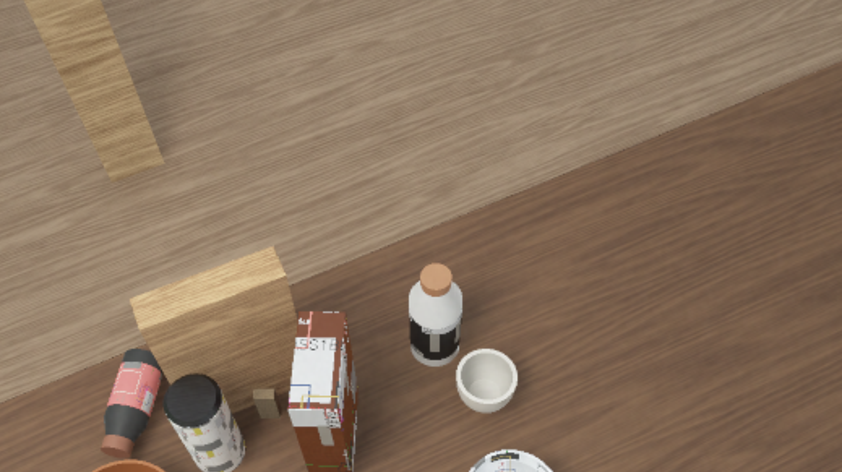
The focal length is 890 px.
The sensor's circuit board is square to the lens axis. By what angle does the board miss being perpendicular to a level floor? 55°.
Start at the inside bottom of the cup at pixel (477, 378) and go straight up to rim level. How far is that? 4 cm.
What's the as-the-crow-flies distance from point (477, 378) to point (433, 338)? 8 cm.
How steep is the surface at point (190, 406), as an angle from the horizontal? 0°.
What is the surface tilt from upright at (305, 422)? 0°.
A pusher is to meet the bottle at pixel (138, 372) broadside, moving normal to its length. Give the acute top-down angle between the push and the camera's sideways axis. 7°.
